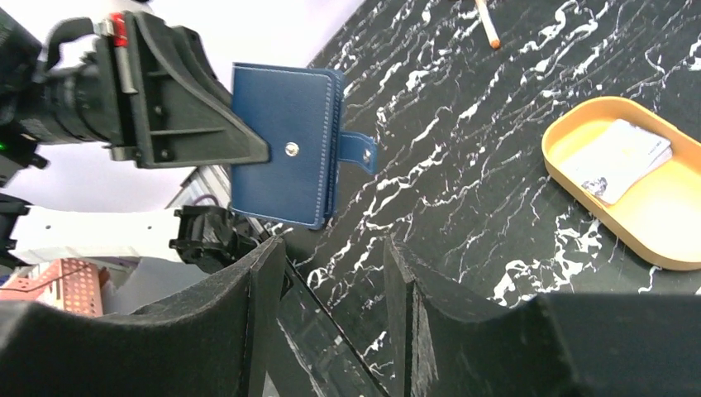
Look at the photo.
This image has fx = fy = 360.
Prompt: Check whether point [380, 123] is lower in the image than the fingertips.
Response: No.

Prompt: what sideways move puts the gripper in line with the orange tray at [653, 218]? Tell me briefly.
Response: From here, 30.8 cm right.

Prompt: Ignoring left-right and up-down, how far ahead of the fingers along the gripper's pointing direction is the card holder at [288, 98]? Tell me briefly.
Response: Roughly 11.6 cm ahead of the tips.

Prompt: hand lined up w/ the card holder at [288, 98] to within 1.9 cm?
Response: no

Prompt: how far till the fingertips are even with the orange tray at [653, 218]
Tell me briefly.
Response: Roughly 12.5 cm.

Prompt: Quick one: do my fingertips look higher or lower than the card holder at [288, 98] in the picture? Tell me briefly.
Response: In the picture, the fingertips appear lower than the card holder at [288, 98].

